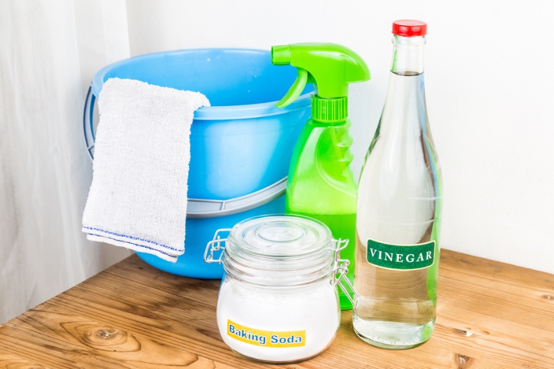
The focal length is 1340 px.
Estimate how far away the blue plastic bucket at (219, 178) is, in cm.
124.1
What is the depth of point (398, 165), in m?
1.17
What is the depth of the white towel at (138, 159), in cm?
122.2
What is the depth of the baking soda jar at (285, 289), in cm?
114.1
